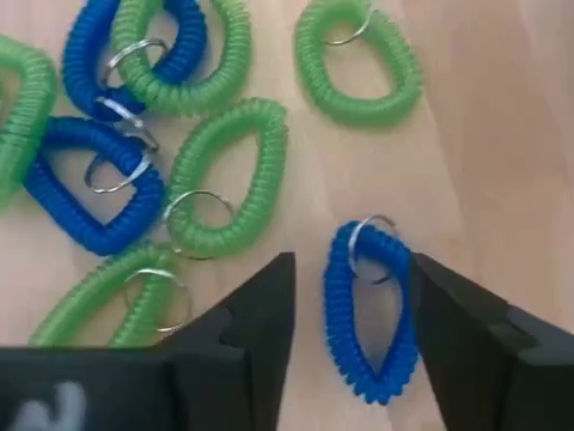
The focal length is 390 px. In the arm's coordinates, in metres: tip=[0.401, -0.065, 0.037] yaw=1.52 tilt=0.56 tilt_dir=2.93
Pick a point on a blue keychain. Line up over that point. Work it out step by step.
Blue keychain: at (371, 313)
Spot straight below the gripper: (338, 284)
Error right in the image ≈ 0.014 m
Error up in the image ≈ -0.010 m
Image right, in the arm's axes = (cos(yaw), sin(yaw)) = (cos(1.52), sin(1.52)) = (0.051, 0.999)
Image up, in the arm's axes = (-sin(yaw), cos(yaw)) = (-0.999, 0.051)
Move = error right · image right + error up · image up = 0.014 · (0.051, 0.999) + (-0.010) · (-0.999, 0.051) = (0.011, 0.013) m
Goal = tip + move = (0.401, -0.065) + (0.011, 0.013) = (0.412, -0.052) m
Length of the move = √(0.011² + 0.013²) = 0.017 m
Already lined up (within 0.02 m)? 0.017 < 0.02, so yes
